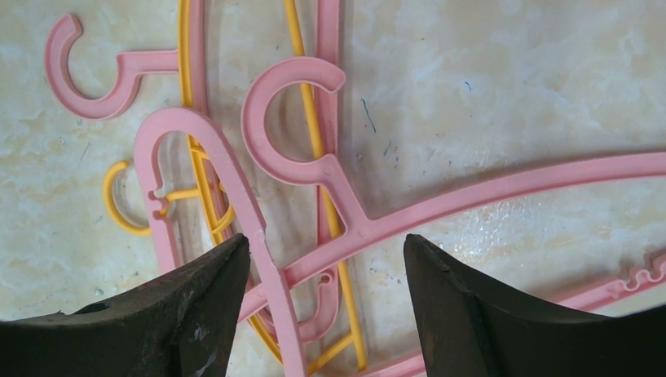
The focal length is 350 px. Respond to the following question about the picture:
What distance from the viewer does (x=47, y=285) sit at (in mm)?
311

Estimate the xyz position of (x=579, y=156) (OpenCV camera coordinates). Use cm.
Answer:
(15.8, -2.1, 22.1)

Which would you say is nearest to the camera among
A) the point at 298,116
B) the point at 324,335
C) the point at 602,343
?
the point at 602,343

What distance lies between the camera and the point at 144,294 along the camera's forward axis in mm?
83

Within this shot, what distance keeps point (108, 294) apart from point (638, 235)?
1.323ft

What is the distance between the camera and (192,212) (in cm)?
27.4

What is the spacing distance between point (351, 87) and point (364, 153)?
0.04 m

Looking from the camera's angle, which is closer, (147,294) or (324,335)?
(147,294)

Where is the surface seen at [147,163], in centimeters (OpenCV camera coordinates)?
(-12.9, -1.7, 24.6)

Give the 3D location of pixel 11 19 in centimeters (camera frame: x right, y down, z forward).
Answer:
(-24.7, -13.0, 27.3)

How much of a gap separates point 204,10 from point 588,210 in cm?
29.2

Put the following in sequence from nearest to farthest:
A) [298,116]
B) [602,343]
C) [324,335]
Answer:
[602,343] → [298,116] → [324,335]

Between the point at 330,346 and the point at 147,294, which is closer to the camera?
the point at 147,294

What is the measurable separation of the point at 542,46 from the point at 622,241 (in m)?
0.14

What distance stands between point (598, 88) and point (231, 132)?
0.24 meters

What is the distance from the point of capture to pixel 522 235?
23.4 cm

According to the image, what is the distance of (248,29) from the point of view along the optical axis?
0.798 ft

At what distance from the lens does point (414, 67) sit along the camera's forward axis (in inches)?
9.01

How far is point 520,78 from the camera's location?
8.62 inches

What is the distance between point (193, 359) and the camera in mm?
89

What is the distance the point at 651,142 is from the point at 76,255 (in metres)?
0.43

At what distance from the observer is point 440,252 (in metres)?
0.12

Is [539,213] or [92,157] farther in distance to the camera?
[92,157]
